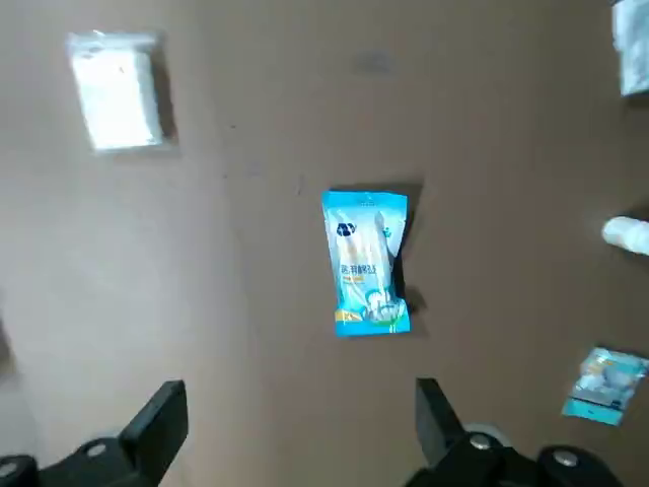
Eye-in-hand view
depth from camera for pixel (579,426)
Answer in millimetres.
509 mm.

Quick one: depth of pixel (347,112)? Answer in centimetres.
42 cm.

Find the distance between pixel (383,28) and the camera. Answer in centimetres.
40 cm.

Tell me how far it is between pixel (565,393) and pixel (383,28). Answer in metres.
0.49 m.

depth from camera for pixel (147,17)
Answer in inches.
16 in.

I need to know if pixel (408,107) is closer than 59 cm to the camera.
Yes.

